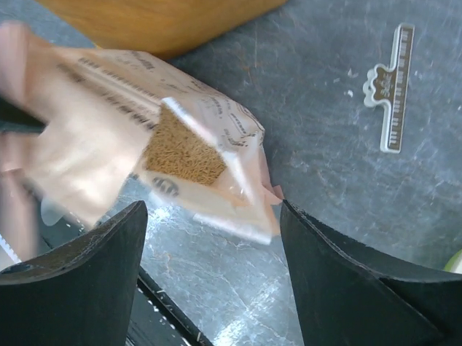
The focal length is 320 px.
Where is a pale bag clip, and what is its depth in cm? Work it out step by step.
Pixel: (393, 84)
Opposite edges: (364, 84), (406, 89)
Span in the image = sqrt((406 - 364)**2 + (89 - 84)**2) = 42 px
Physical span ~ 4.6 cm
Depth = focal length * physical span / span in the image = 320 * 4.6 / 42 = 35.0 cm
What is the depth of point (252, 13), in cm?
35.4
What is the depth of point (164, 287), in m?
0.42
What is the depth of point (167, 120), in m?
0.23
